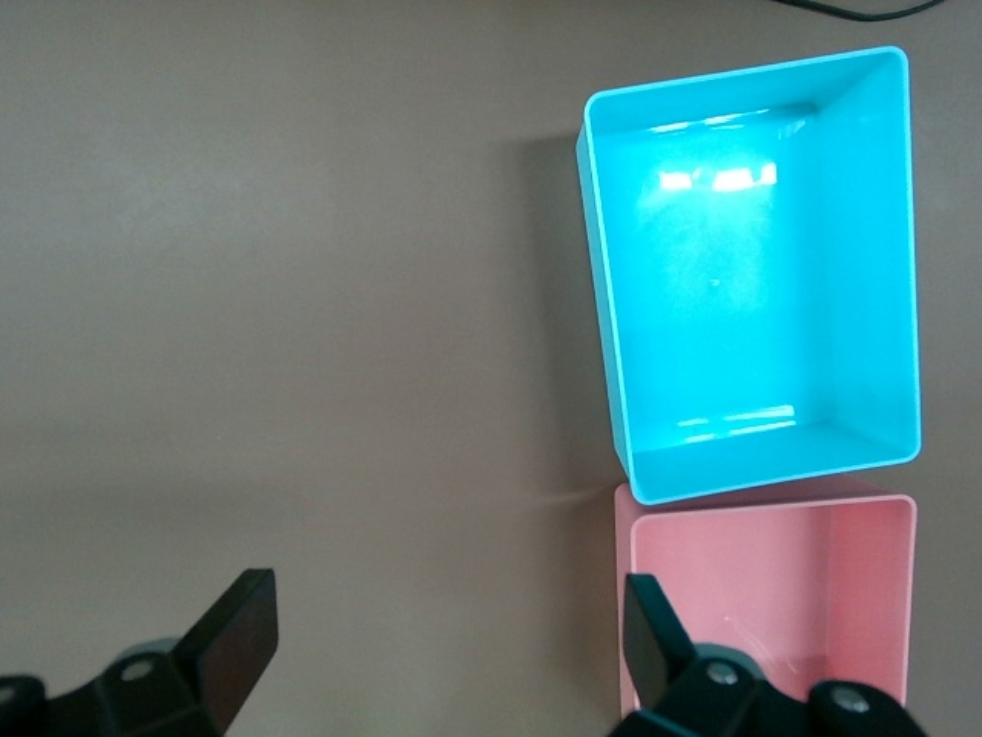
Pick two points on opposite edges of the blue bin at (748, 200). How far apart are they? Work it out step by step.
True span ≈ 31.6 cm
Opposite edges: (737, 71), (790, 479)
Apparent span = sqrt((790 - 737)^2 + (479 - 71)^2) = 411 px
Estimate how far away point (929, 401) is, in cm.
57.1
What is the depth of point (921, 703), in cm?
61.8
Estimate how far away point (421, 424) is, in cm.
56.0
